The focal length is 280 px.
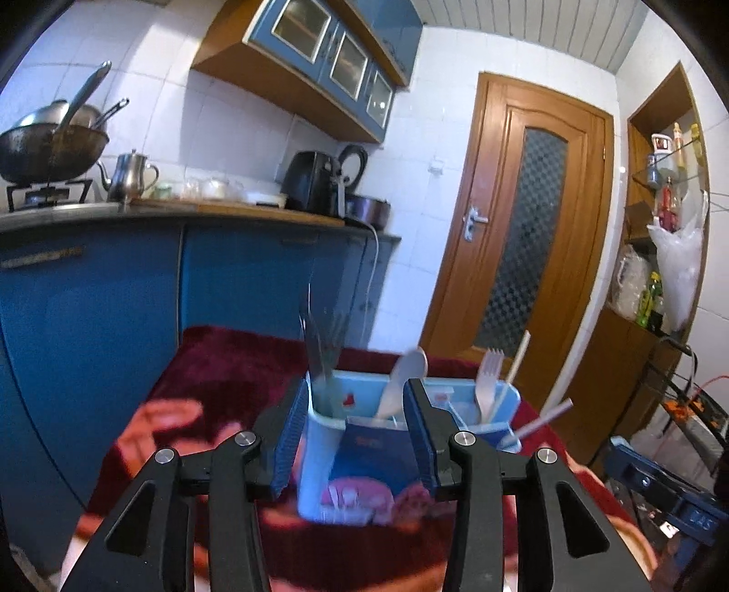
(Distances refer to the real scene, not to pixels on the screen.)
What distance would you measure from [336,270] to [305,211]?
27.5 cm

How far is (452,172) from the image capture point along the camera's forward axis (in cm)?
132.0

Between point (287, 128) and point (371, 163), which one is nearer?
point (287, 128)

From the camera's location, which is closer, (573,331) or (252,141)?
(252,141)

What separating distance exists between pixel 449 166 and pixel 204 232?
1.31m

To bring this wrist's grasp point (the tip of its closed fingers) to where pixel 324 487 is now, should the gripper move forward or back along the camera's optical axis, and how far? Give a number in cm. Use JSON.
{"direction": "forward", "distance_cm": 3.5}

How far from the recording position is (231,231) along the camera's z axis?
0.54 m

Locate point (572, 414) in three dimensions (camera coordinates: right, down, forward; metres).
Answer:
(1.036, 0.496, 1.002)

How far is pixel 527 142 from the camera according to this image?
3.588 feet

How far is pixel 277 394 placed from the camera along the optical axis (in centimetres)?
33.0

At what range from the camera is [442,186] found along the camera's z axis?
1364 mm

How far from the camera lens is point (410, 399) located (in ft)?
0.34

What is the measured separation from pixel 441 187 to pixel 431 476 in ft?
5.06

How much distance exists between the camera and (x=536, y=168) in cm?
111.7

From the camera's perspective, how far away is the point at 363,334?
61.92 inches

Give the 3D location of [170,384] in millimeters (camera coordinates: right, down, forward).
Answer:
(-226, 88, 277)

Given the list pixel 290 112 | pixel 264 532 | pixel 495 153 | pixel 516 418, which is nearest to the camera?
pixel 264 532

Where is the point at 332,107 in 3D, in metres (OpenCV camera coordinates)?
(-0.112, -0.885, 0.984)

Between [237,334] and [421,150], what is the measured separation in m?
1.42

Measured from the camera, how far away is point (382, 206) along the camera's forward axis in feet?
4.38

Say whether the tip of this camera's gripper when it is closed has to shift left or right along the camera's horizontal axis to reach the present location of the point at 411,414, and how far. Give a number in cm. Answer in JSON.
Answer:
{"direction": "right", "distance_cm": 2.0}

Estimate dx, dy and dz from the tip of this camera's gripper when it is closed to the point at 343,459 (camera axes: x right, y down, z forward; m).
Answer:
(-0.009, 0.057, 0.026)

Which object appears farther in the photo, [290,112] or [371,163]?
[371,163]

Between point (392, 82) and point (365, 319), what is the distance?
55.83 inches

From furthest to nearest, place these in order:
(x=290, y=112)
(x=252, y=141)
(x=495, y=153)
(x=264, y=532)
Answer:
(x=495, y=153), (x=290, y=112), (x=252, y=141), (x=264, y=532)

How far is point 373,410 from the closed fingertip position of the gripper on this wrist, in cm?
10.1

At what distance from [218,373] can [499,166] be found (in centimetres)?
150.9
